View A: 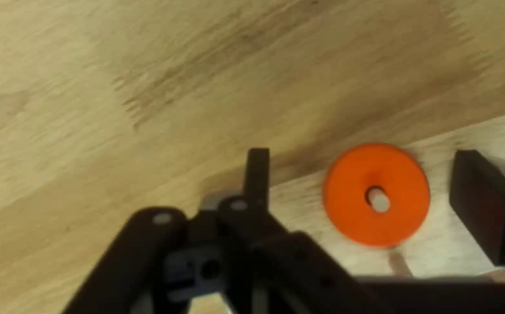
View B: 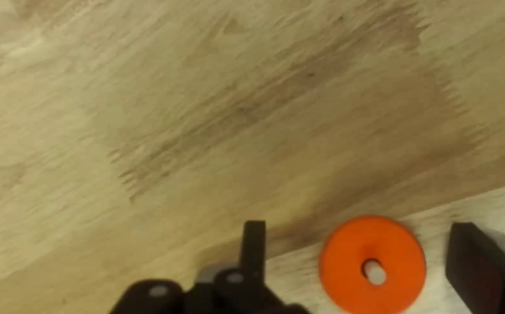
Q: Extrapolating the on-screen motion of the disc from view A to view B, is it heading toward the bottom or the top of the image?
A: the bottom
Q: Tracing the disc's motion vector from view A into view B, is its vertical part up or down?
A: down
